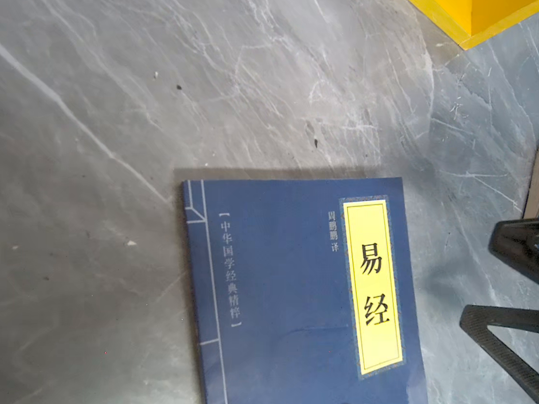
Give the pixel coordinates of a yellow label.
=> (x=374, y=286)
